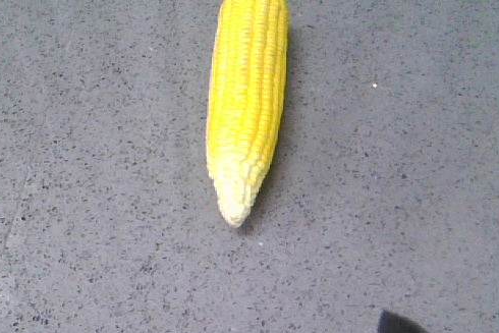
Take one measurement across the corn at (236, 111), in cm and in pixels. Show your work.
Real size ≈ 4.3 cm
Edge pixels: (208, 109), (280, 115)
Size in pixels = √((280 − 208)² + (115 − 109)²) = 72 px
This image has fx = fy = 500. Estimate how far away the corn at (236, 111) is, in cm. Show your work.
Distance from the camera = focal length × real size / size in pixels = 500 × 4.3 / 72 = 29.9 cm
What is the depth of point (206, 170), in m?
0.32
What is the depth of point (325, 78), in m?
0.36
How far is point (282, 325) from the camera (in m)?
0.27
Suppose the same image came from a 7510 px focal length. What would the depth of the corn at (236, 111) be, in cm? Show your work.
Distance from the camera = focal length × real size / size in pixels = 7510 × 4.3 / 72 = 448.5 cm
